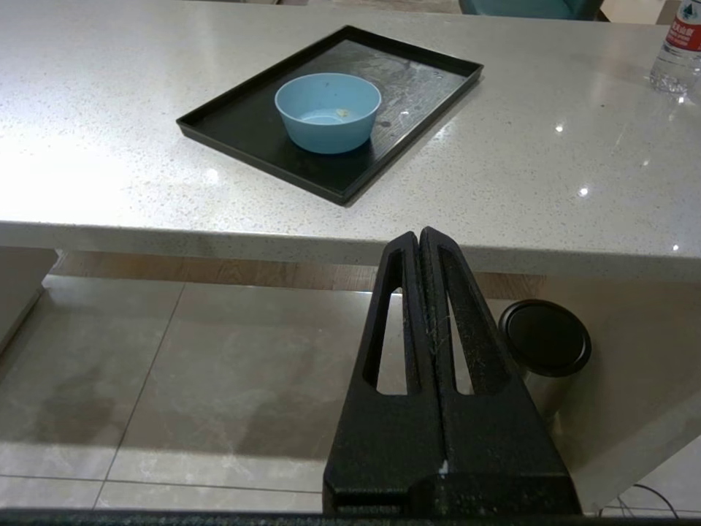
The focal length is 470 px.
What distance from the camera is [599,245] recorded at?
461 millimetres

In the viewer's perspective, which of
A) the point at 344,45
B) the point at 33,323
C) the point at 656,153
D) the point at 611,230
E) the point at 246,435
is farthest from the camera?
the point at 33,323

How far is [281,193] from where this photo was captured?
0.52 meters

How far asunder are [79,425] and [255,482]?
48.0 centimetres

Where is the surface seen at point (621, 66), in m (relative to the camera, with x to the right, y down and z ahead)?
(0.439, -0.319, 0.730)

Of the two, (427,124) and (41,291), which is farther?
(41,291)

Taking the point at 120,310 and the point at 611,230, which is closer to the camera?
the point at 611,230

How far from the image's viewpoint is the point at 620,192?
517mm

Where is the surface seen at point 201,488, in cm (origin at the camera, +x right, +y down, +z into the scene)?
(-34.4, 52.4, 111.7)

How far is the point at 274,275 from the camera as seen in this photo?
1.57 m

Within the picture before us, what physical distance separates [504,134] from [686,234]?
0.24 m

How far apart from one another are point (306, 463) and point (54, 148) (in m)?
0.88

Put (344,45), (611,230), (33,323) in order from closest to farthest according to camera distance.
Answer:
(611,230) < (344,45) < (33,323)

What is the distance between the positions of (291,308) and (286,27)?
86.0 cm

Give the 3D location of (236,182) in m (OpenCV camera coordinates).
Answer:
(-0.124, -0.089, 0.527)

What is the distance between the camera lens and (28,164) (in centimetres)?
54.5

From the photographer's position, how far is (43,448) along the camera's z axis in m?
1.19

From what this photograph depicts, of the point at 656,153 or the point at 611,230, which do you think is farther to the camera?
the point at 656,153

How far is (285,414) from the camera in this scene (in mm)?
1236

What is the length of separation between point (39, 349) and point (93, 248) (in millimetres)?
1104

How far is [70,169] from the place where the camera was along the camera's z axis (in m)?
0.54

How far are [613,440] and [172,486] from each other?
3.230 ft

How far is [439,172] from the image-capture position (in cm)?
54.1
